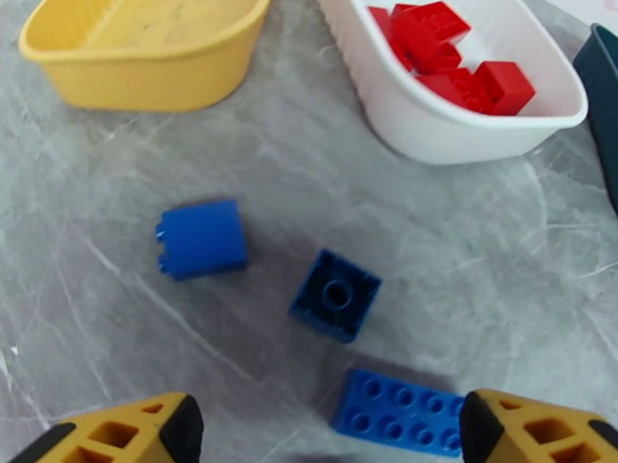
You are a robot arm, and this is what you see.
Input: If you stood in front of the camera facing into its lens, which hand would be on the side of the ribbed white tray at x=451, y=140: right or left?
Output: left
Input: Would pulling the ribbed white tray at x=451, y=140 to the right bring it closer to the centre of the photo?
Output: no
